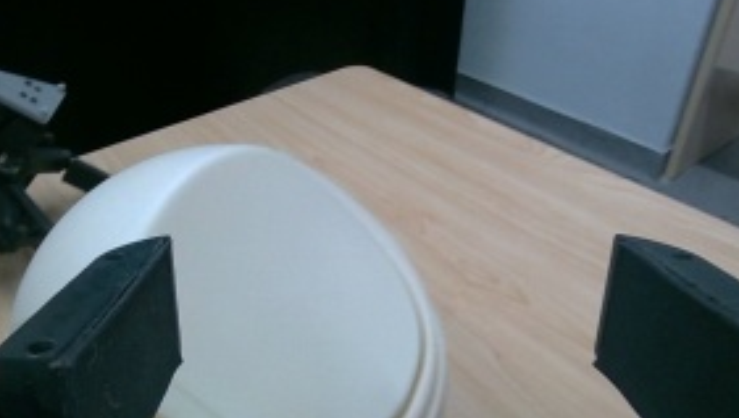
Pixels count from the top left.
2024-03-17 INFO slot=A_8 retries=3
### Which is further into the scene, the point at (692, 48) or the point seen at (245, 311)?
point at (692, 48)

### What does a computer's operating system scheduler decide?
It decides which process or thread runs on the processor and when.

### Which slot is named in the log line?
The slot named in the log line is A_8.

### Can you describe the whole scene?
A light wood-grain table fills much of the view, with a large, smooth white object on its left side. Two dark gripper fingers reach in from the lower left and lower right, and some dark equipment is visible at the left edge. Behind the table there is a very dark area and a pale wall or panel.

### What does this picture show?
It shows a smooth, rounded white object on a light wooden table, seen between two dark gripper fingers.

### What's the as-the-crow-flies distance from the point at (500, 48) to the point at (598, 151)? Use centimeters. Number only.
43.5

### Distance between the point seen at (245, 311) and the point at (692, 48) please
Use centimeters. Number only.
153.9

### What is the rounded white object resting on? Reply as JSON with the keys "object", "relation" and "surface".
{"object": "rounded white object", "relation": "on", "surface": "light wooden table"}

